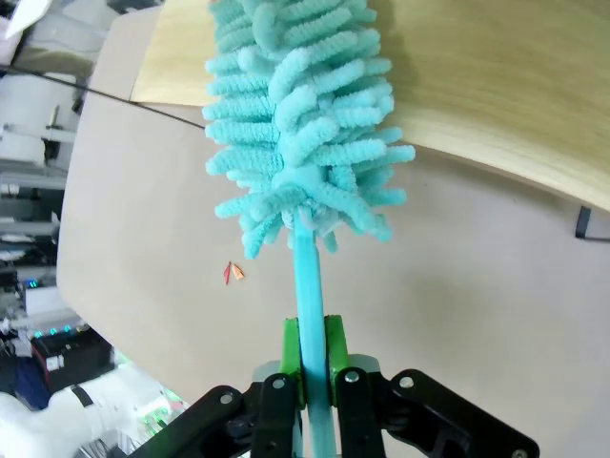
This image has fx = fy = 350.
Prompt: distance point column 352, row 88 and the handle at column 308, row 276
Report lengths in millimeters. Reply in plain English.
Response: roughly 74 millimeters

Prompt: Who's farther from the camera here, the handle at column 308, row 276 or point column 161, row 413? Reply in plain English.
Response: Farther: point column 161, row 413

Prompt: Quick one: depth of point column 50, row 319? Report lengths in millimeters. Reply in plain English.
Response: Close to 1902 millimeters.

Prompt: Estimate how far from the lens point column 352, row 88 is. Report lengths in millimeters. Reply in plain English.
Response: About 126 millimeters.

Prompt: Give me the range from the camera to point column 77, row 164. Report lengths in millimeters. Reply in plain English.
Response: It's about 565 millimeters away.

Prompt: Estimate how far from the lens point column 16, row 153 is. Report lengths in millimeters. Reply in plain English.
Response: Approximately 1863 millimeters.

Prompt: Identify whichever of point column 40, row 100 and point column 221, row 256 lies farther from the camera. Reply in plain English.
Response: point column 40, row 100

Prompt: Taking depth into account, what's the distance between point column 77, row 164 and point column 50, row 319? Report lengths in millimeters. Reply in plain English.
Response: ~1970 millimeters

